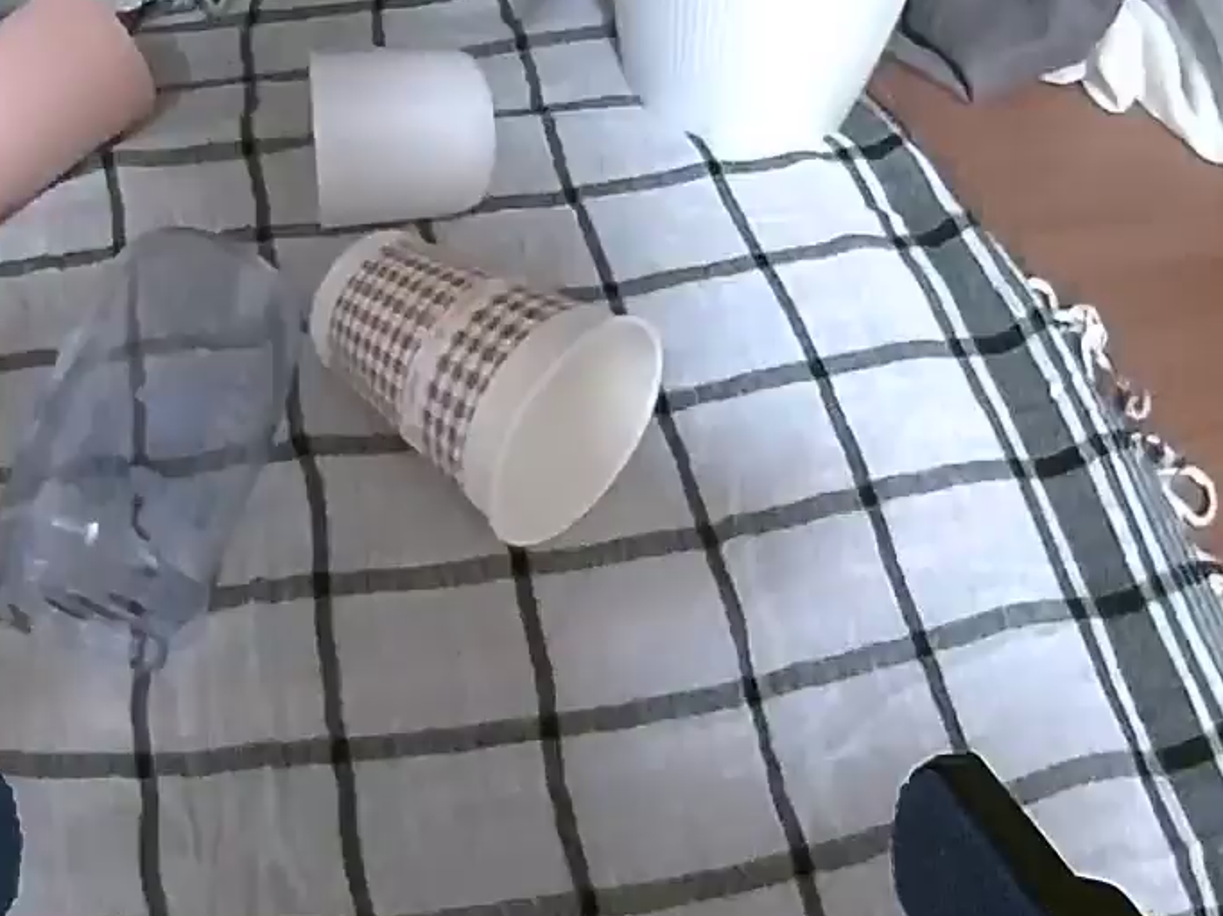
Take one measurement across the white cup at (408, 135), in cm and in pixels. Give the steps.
Physical size ≈ 6.6 cm
Edges: (312, 143), (496, 128)
Size in pixels = √((496 − 312)² + (143 − 128)²) = 185 px
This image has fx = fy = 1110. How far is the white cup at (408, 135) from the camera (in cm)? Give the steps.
Distance from the camera = focal length × physical size / size in pixels = 1110 × 6.6 / 185 = 39.6 cm
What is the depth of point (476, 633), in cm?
32.0
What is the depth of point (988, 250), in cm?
39.2
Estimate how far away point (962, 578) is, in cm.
32.2
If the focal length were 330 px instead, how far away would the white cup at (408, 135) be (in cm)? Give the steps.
Distance from the camera = focal length × physical size / size in pixels = 330 × 6.6 / 185 = 11.8 cm
